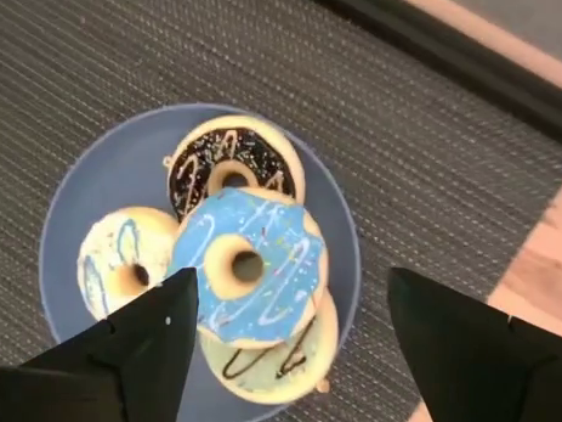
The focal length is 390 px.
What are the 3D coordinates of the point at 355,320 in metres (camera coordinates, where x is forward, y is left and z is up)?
(0.264, -0.049, -0.072)

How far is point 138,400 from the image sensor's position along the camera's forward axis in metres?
0.064

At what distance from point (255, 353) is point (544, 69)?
0.259 m

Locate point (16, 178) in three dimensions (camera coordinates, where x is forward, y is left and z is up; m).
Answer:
(0.275, 0.195, 0.024)

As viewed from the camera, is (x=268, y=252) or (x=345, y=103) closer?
(x=268, y=252)

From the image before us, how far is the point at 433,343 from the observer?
0.085m

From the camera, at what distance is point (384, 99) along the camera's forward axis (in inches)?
10.82

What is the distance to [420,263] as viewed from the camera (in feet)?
0.871

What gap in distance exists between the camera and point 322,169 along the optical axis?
0.770ft

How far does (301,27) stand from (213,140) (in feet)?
0.375

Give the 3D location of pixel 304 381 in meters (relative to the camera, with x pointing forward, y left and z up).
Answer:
(0.221, -0.013, -0.096)

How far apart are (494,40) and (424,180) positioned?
10.5cm

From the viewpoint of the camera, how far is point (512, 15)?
0.275 m

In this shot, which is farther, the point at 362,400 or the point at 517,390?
the point at 362,400

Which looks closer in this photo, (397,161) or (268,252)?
(268,252)

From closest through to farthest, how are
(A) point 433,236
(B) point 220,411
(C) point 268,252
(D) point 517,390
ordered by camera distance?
(D) point 517,390 → (C) point 268,252 → (B) point 220,411 → (A) point 433,236

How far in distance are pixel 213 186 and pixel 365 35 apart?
15.1cm

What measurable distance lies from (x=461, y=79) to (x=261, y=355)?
22.1 cm

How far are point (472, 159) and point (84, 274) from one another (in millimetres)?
264

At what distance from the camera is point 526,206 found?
0.271 meters

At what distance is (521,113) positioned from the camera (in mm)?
270

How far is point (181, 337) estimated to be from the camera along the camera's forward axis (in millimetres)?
87

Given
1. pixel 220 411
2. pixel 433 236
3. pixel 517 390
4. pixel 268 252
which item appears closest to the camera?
pixel 517 390
